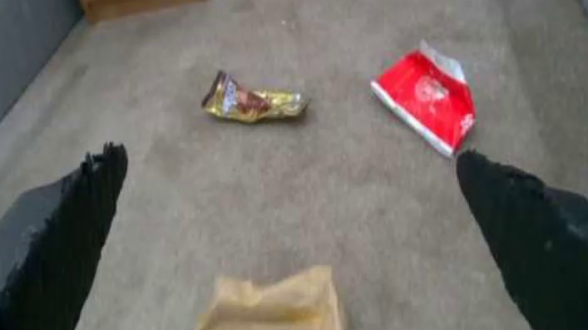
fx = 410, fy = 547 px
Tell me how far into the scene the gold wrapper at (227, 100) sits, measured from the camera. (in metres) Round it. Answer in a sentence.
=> Seen from the camera, the gold wrapper at (227, 100) lies at a depth of 0.76 metres.
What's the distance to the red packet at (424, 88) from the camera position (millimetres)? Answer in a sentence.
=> The distance between the lens and the red packet at (424, 88) is 606 millimetres.
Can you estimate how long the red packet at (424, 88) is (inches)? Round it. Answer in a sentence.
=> Taking its longest dimension, the red packet at (424, 88) measures about 6 inches.
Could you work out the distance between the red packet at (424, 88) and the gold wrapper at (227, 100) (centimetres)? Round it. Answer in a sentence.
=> The vector from the red packet at (424, 88) to the gold wrapper at (227, 100) has a length of 34 centimetres.
